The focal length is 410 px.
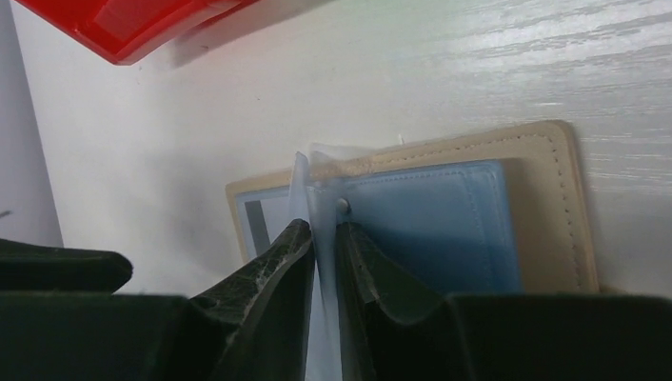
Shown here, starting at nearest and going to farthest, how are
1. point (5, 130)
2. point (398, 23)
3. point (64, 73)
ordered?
point (398, 23) → point (64, 73) → point (5, 130)

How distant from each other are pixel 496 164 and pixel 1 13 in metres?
0.727

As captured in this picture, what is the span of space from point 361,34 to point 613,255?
0.313ft

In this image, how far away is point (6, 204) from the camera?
23.06 inches

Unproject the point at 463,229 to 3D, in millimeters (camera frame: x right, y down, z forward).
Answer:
(36, 11, 116)

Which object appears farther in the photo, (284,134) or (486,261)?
(284,134)

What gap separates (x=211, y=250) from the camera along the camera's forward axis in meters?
0.248

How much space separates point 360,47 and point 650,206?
9.2 cm

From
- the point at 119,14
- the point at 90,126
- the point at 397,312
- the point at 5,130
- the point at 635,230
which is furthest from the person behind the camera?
the point at 5,130

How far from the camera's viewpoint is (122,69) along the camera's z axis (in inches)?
11.51

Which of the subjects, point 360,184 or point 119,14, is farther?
point 119,14

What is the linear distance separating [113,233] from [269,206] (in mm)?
280

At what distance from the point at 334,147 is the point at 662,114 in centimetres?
9.8

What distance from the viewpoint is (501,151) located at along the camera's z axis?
0.360 ft

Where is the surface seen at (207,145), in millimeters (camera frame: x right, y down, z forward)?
(-71, -25, 226)

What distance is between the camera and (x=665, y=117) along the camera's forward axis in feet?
0.276

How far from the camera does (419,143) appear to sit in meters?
0.128

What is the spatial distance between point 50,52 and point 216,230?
347 millimetres

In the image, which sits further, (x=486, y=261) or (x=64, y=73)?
(x=64, y=73)

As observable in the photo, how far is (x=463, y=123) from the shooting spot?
116mm

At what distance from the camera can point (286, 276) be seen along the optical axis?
0.091m

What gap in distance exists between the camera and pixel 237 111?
0.197 meters

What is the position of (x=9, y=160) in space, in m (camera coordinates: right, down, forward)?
(-0.473, -0.043, 0.583)
